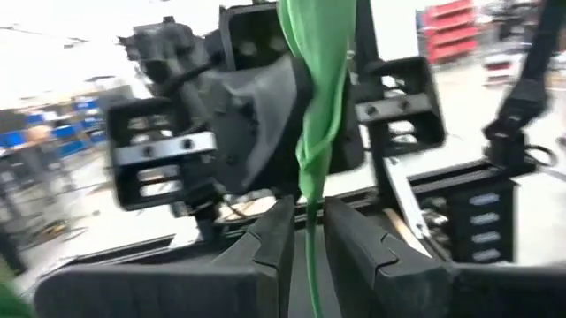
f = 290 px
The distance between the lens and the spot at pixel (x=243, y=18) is 15cm.
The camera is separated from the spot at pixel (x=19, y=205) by 365cm.
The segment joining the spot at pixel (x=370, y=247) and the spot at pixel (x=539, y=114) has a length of 60cm.
